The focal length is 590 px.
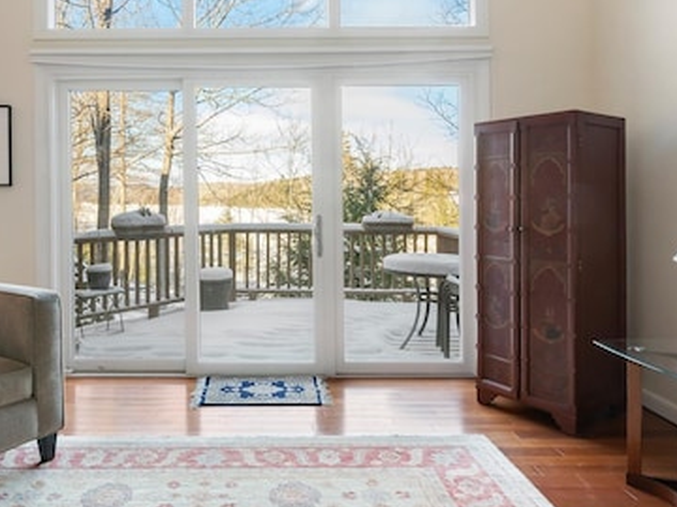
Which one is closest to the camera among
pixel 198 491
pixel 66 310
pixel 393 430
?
pixel 198 491

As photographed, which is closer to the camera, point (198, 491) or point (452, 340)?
point (198, 491)

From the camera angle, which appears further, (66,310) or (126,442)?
(66,310)

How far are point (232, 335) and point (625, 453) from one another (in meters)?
2.17

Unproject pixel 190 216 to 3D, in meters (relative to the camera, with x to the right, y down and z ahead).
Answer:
(-0.94, -0.23, 3.68)

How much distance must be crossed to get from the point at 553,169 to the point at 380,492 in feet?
5.67

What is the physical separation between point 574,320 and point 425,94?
1.60 metres

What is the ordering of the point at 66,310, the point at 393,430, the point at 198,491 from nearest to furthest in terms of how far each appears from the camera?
the point at 198,491 → the point at 393,430 → the point at 66,310

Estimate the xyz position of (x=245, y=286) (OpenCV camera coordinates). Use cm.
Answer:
(-61, 21, 381)

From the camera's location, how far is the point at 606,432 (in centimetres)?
314

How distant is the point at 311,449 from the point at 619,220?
189 centimetres

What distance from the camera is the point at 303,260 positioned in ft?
12.5

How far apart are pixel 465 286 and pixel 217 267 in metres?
1.57

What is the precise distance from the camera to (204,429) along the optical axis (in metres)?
2.92

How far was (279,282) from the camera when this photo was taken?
3.82m

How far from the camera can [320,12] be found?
362 centimetres

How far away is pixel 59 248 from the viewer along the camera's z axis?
360 cm

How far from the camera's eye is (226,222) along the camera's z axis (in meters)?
3.74

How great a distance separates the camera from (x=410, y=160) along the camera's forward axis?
3.80 metres

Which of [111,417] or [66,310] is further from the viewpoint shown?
[66,310]

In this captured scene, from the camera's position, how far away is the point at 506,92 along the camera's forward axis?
147 inches

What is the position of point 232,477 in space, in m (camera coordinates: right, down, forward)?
(-0.44, 0.90, 2.43)

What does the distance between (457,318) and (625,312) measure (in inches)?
38.6
